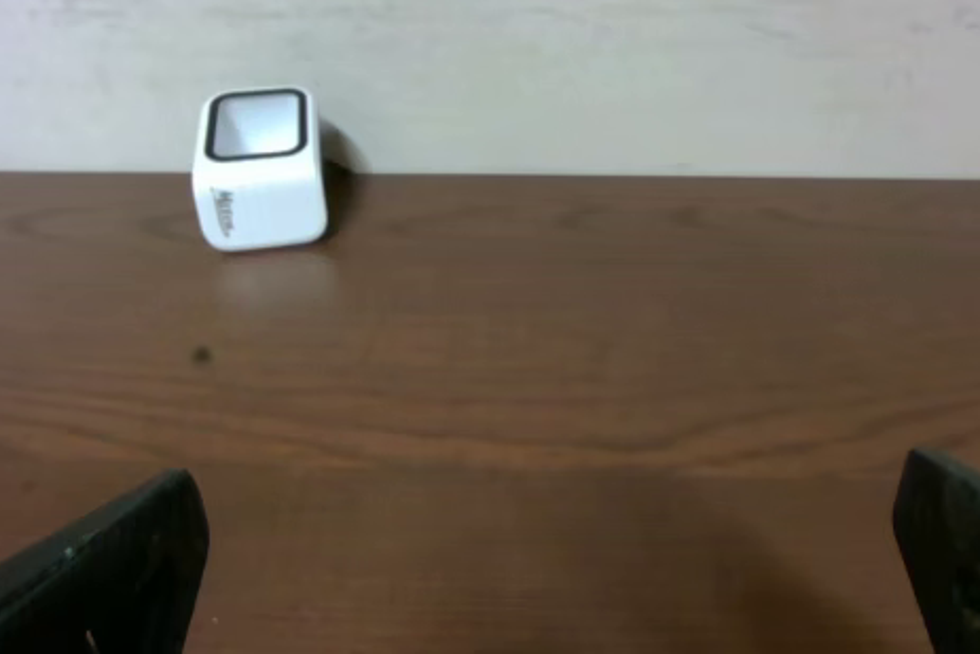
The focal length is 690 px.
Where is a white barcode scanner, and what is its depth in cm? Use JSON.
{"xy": [257, 153], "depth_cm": 47.9}
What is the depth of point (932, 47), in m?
0.522
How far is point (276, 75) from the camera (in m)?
0.569
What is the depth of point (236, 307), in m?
0.433
